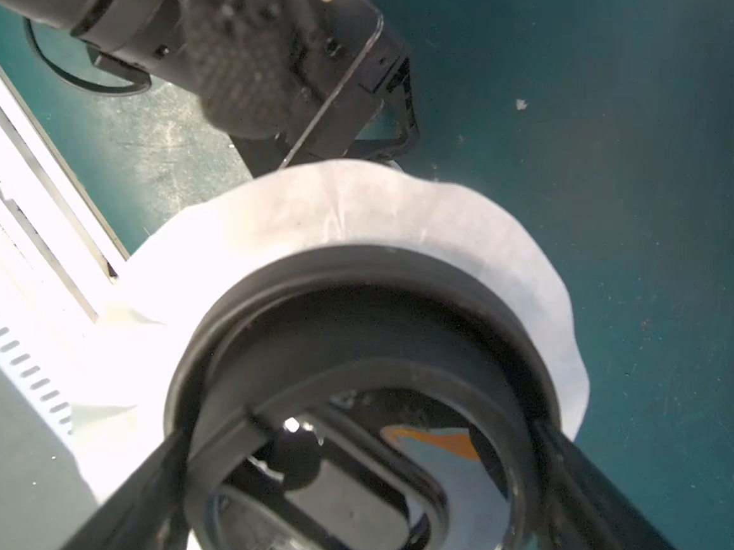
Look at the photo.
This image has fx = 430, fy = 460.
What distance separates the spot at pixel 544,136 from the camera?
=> About 24.8cm.
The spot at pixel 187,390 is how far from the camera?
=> About 10.1cm.
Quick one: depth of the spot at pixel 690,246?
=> About 27.8cm.
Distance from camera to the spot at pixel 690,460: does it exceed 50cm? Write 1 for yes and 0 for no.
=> 0
